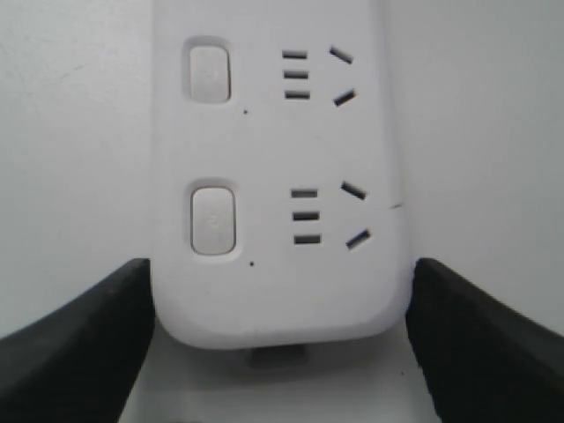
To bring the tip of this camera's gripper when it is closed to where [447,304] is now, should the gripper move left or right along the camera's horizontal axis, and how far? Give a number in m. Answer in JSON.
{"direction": "right", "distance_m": 0.033}

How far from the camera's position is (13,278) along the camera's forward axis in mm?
131

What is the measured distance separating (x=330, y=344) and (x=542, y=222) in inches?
3.65

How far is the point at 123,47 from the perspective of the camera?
15.4 centimetres

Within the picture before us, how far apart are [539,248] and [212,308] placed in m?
0.123

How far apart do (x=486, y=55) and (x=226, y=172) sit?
0.125m

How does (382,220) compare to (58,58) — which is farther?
(58,58)

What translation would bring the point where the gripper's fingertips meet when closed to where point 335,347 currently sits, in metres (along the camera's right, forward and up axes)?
(0.016, 0.019, -0.018)

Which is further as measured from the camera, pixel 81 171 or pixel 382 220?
pixel 81 171

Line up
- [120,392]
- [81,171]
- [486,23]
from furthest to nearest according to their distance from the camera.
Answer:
[486,23] → [81,171] → [120,392]

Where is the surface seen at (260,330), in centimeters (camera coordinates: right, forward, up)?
(-0.5, 10.7, -3.4)

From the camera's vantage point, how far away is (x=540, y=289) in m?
0.156

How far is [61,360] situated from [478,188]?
14.5 centimetres

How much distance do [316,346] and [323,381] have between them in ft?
0.034

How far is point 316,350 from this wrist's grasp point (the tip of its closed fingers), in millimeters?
27

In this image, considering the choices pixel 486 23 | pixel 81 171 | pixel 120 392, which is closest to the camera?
pixel 120 392

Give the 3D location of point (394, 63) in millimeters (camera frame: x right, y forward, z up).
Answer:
(44, 169, 50)

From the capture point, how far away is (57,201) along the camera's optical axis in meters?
0.138

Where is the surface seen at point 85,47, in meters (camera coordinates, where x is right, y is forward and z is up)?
(-0.068, 0.152, 0.050)

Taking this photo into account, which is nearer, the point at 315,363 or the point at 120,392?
the point at 120,392

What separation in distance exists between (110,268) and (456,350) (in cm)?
10.1

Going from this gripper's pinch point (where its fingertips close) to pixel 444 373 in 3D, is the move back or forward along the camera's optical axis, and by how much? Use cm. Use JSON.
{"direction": "back", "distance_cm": 3.1}

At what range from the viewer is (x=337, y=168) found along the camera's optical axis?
12.2 centimetres

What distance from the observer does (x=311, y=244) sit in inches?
4.52

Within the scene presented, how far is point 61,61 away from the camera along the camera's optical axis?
0.149m

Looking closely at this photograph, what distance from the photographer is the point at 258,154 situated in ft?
0.392

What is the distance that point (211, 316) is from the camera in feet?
0.348
